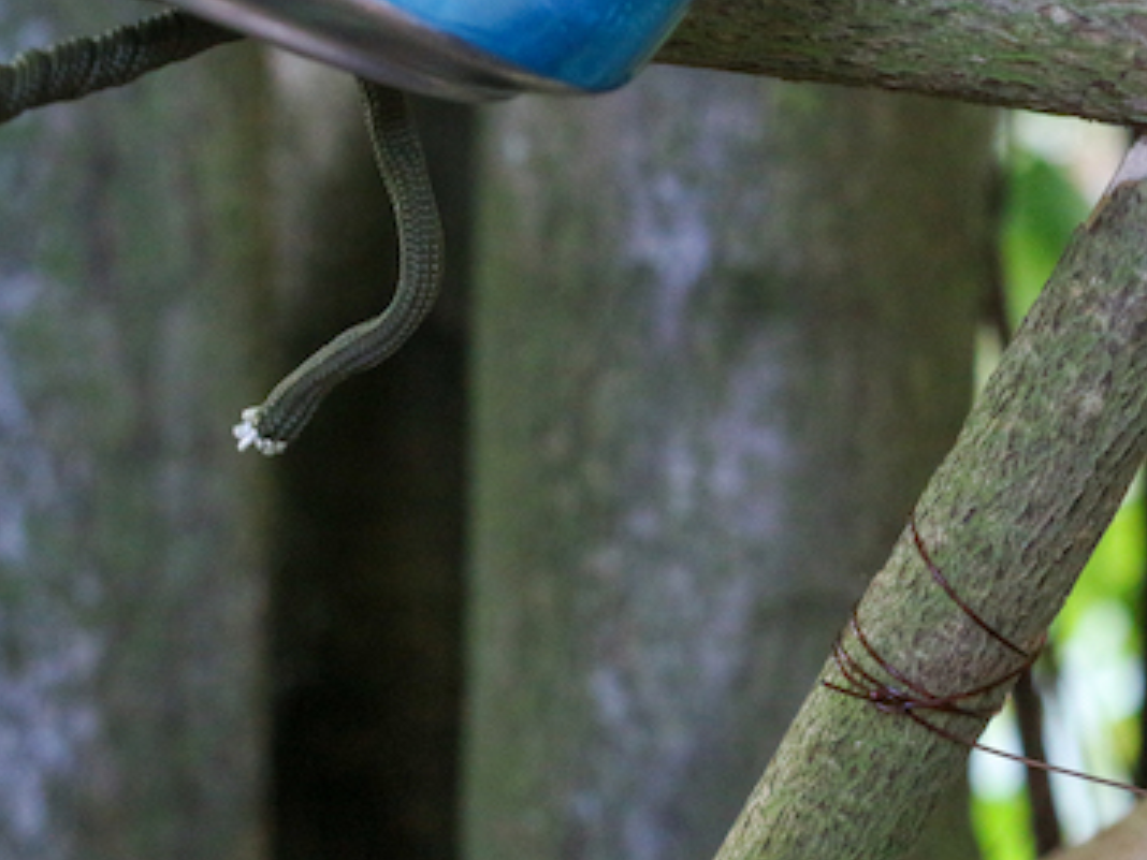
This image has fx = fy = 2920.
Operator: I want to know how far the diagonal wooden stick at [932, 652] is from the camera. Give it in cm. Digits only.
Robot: 27.4
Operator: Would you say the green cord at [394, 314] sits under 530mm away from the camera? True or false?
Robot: True
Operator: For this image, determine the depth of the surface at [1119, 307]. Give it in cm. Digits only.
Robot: 26.7
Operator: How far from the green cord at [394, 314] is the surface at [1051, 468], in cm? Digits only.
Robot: 6.2
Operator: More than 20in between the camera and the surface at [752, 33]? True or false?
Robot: False
